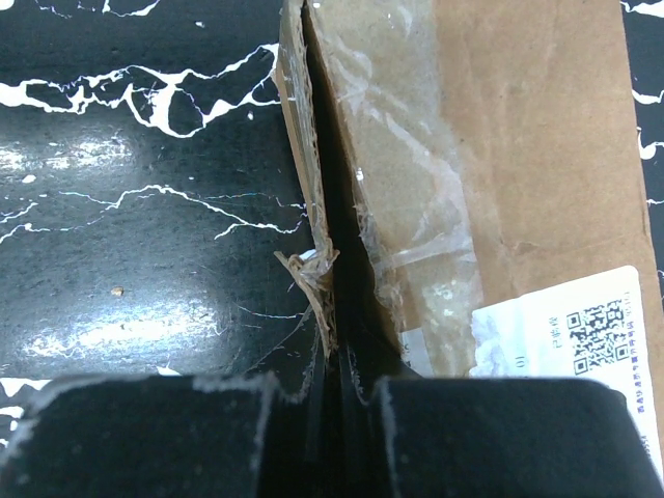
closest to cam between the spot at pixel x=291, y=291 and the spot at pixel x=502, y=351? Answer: the spot at pixel x=502, y=351
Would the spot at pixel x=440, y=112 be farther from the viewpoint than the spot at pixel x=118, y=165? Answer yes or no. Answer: no
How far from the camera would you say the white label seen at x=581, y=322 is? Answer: 101 mm
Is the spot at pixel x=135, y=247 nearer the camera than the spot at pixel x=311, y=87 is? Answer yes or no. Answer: no
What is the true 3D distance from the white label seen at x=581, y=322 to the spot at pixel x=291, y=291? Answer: 103 mm
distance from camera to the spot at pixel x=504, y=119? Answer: 91 mm
